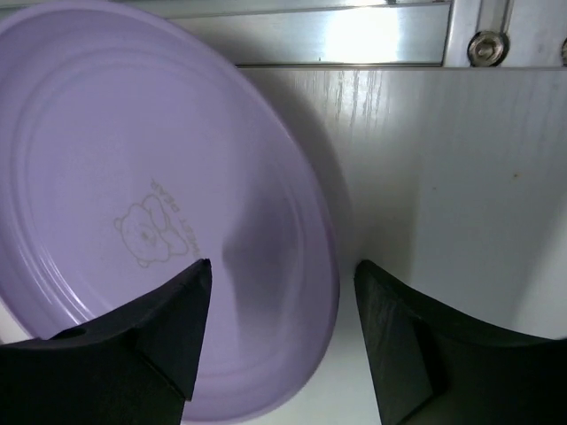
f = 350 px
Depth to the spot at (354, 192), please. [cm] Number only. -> 13.7
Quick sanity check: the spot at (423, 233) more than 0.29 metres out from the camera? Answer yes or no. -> no
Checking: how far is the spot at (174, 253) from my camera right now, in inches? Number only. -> 6.7
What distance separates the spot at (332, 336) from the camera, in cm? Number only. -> 16.4
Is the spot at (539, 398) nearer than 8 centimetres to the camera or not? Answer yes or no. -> yes
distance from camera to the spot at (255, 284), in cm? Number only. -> 15.9
